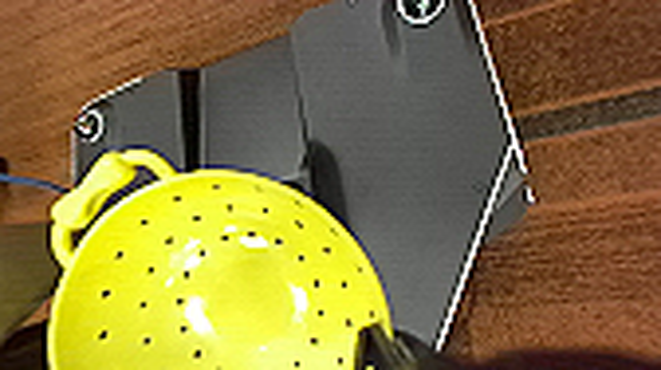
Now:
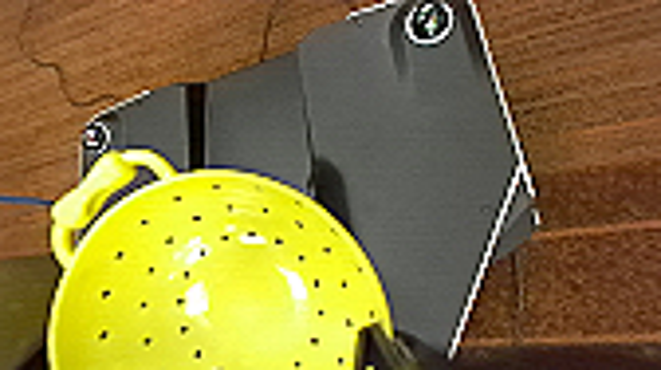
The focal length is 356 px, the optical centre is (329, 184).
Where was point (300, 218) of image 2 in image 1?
moved
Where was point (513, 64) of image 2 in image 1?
out of view
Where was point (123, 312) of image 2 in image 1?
moved
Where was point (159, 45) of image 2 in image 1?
out of view
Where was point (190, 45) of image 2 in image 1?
out of view
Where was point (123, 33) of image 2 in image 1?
out of view
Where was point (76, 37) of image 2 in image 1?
out of view
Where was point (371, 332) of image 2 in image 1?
on the gripper
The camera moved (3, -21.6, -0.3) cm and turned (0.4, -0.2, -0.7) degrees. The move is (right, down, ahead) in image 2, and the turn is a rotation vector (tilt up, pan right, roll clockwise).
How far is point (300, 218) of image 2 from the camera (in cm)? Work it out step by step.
Match in image 1: it moved, so can't triangulate
Depth ≈ 14.3 cm
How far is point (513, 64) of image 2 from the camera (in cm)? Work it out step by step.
Match in image 1: out of view, so can't triangulate
Depth ≈ 52.1 cm
